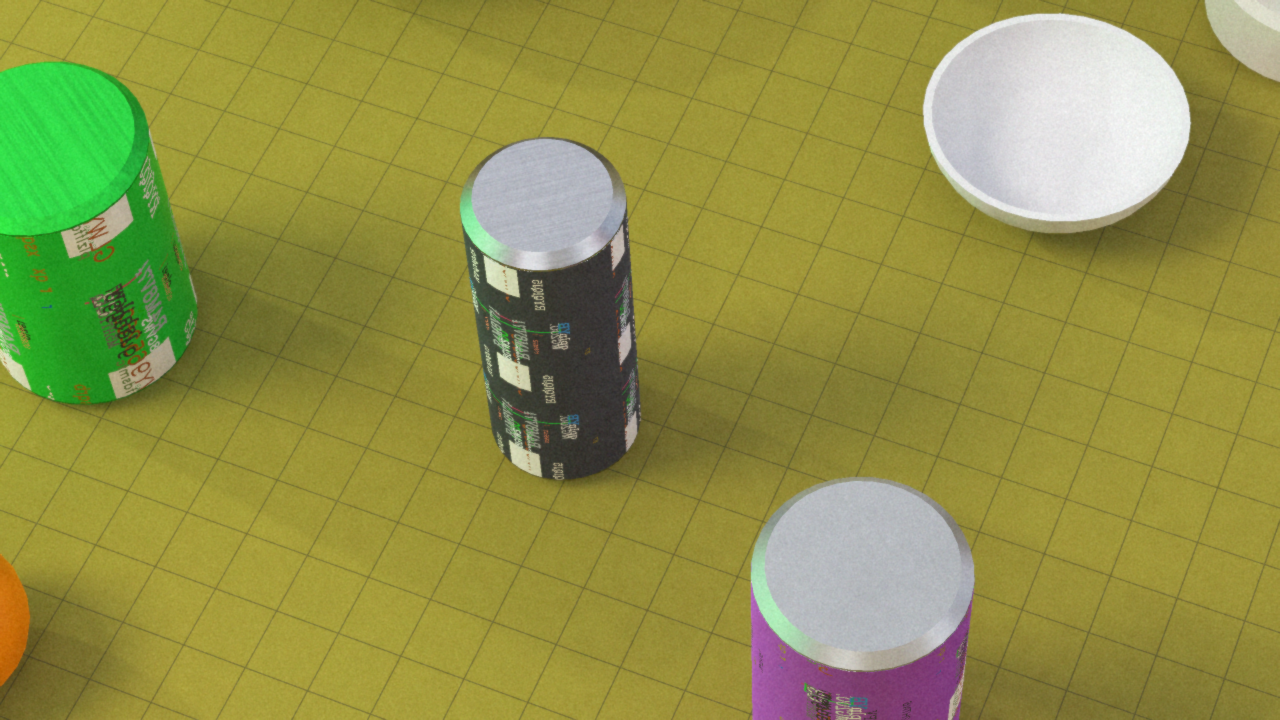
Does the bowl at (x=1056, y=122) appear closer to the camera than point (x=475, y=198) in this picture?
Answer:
nope
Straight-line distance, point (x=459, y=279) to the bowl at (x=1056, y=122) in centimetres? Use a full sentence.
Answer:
The bowl at (x=1056, y=122) lies at a distance from point (x=459, y=279) of about 23.2 centimeters.
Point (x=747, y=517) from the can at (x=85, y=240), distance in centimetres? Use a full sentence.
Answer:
As the crow flies, point (x=747, y=517) to the can at (x=85, y=240) is 24.4 centimeters.
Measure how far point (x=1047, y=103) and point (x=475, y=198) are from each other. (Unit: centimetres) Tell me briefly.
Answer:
Point (x=1047, y=103) and point (x=475, y=198) are 27.6 centimeters apart.
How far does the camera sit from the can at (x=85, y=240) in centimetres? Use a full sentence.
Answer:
The image puts the can at (x=85, y=240) at a depth of 97.9 centimeters.
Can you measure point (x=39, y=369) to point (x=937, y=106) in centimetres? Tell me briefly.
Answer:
The estimated distance from point (x=937, y=106) to point (x=39, y=369) is 33.9 centimeters.
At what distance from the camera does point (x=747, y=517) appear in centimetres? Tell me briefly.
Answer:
Point (x=747, y=517) appears at a camera distance of 102.3 centimeters.
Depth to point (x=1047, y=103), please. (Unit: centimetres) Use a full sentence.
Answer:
Relative to the camera, point (x=1047, y=103) sits at a depth of 111.3 centimeters.
